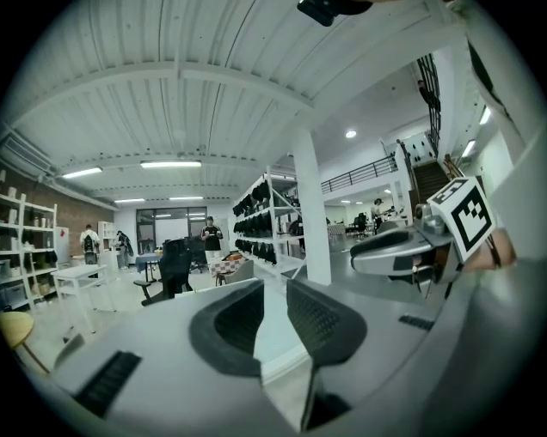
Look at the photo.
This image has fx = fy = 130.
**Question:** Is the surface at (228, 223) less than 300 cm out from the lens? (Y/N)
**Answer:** N

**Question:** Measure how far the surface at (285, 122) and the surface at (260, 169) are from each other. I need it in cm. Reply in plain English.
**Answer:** From the surface at (285, 122) to the surface at (260, 169) it is 141 cm.

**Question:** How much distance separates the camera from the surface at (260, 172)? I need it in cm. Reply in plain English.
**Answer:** The surface at (260, 172) appears at a camera distance of 359 cm.

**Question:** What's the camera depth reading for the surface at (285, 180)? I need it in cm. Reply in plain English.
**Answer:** The camera depth at the surface at (285, 180) is 181 cm.

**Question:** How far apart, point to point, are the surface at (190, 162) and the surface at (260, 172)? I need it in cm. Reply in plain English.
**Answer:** The surface at (260, 172) lies at a distance from the surface at (190, 162) of about 195 cm.

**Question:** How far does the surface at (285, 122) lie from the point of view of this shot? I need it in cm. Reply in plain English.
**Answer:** The camera depth at the surface at (285, 122) is 189 cm.

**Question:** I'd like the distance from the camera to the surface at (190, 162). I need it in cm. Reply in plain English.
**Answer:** The surface at (190, 162) is at a depth of 205 cm.

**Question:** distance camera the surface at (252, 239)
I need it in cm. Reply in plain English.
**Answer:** From the lens, the surface at (252, 239) is about 230 cm away.

